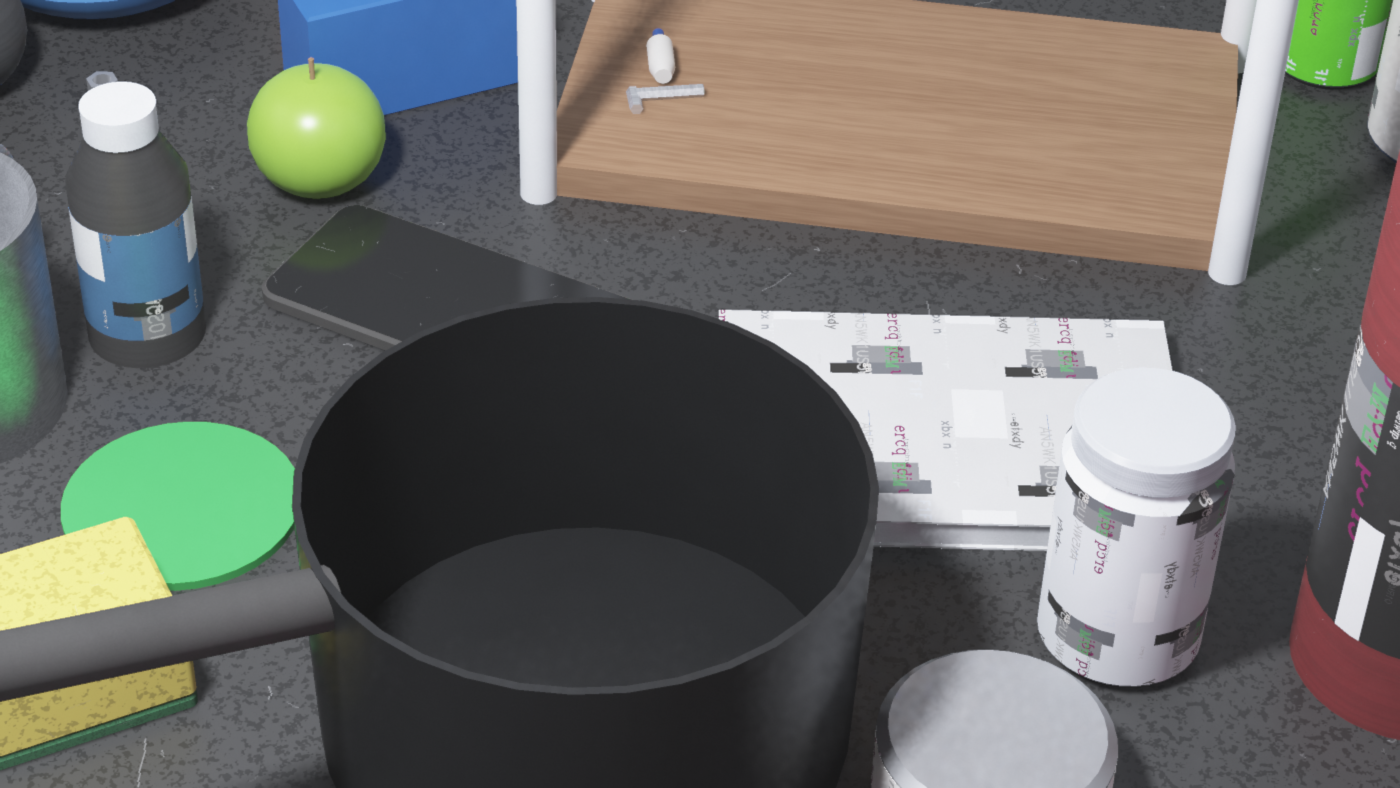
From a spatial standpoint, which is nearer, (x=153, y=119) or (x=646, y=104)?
(x=153, y=119)

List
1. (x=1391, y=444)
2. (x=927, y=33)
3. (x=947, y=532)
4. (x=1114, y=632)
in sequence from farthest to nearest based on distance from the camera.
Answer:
(x=927, y=33), (x=947, y=532), (x=1114, y=632), (x=1391, y=444)

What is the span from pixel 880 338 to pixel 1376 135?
0.946 ft

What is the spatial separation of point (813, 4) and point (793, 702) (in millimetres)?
526

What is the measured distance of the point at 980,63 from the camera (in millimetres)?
1345

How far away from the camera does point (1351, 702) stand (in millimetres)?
1045

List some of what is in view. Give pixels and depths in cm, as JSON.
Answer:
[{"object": "pot", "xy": [551, 562], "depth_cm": 109.9}, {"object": "coaster", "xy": [189, 498], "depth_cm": 112.1}]

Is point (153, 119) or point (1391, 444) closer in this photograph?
point (1391, 444)

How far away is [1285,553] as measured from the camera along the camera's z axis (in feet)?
3.67

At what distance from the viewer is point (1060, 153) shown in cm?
129.1

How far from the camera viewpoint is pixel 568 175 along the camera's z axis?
127.7 cm

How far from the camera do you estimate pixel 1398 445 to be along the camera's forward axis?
38.13 inches

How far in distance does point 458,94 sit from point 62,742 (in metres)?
0.43

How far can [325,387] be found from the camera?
1.18m

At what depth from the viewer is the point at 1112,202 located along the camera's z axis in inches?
49.75

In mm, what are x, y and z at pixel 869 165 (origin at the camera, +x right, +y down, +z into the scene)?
(76, -103, 1280)

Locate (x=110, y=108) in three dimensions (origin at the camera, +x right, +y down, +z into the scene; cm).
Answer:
(-23.3, -11.3, 112.6)

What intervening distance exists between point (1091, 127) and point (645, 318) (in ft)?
1.12
